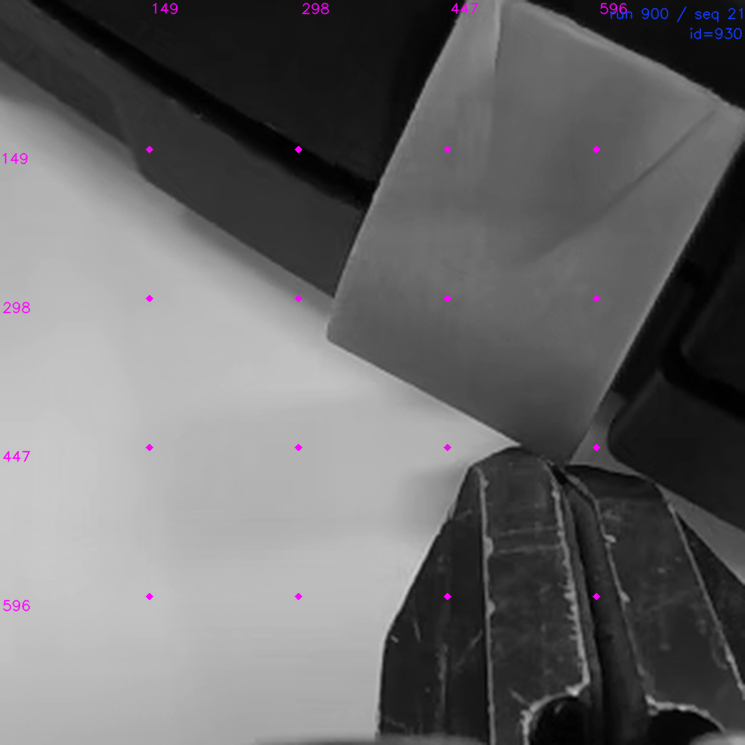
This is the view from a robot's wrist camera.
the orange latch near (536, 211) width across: 0.025 m
